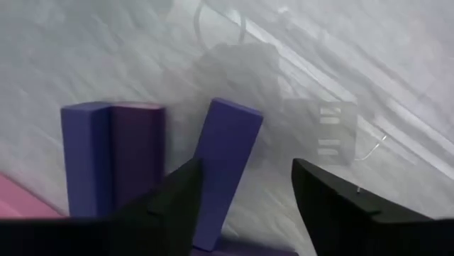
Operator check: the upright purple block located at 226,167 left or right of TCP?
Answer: left
